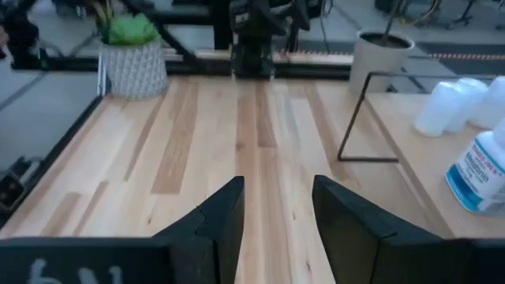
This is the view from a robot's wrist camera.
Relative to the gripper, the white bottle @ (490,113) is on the right.
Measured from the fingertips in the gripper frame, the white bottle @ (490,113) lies 0.288 m right, 0.021 m down and 0.223 m forward.
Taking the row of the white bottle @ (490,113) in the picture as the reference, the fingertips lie below it.
